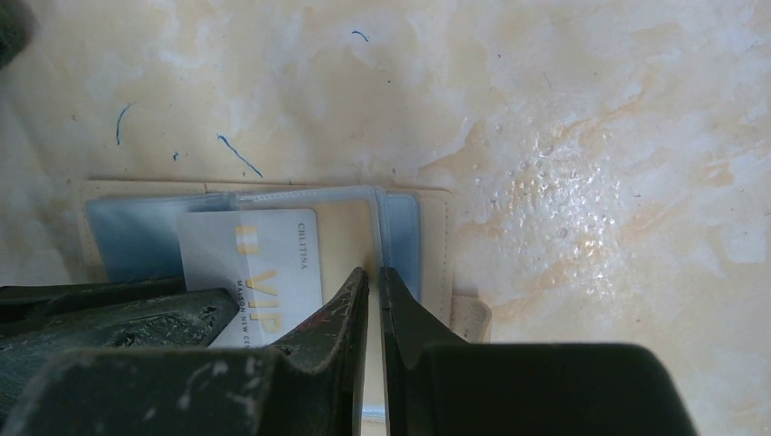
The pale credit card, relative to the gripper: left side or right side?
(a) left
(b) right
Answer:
a
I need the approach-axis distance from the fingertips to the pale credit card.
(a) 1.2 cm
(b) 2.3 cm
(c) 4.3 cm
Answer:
a
